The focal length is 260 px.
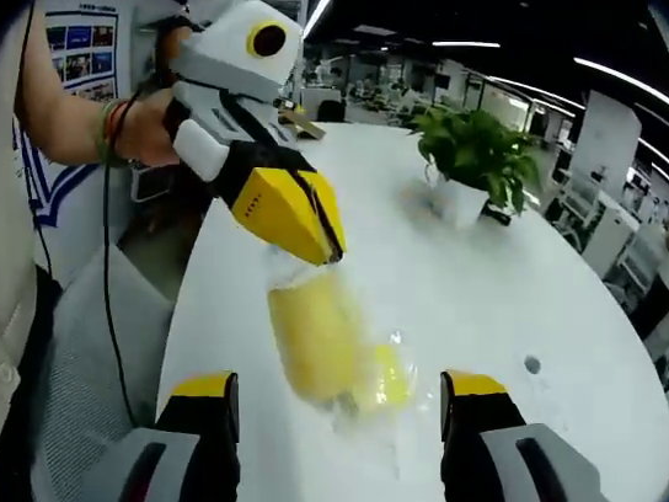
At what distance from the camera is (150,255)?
1621 millimetres

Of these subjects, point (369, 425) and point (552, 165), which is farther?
point (552, 165)

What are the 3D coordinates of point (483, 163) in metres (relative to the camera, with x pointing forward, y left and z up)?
(0.508, -0.345, 0.208)

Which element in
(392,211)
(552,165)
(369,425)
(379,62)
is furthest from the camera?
(379,62)

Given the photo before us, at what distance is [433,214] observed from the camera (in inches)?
27.49

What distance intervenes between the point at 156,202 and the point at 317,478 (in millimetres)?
2304

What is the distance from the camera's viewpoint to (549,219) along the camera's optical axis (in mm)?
2402

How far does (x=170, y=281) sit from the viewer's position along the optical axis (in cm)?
145.5

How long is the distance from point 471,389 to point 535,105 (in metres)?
6.245

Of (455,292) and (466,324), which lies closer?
(466,324)

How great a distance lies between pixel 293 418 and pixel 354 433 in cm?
7.9

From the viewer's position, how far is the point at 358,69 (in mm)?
4905

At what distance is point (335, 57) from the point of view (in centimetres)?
473.1

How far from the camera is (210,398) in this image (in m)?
0.079

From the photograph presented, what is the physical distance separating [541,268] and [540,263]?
25mm

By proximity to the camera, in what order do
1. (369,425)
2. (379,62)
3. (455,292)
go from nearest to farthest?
(369,425), (455,292), (379,62)

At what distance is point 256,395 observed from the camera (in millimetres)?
293

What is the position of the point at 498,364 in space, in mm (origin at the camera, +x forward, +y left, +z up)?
(339, -273, -187)

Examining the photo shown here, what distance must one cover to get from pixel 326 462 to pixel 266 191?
0.302 metres

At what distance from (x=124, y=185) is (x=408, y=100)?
18.371 ft

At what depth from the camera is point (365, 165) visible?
96.1cm

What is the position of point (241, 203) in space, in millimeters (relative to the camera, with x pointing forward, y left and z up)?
(108, 41, 21)
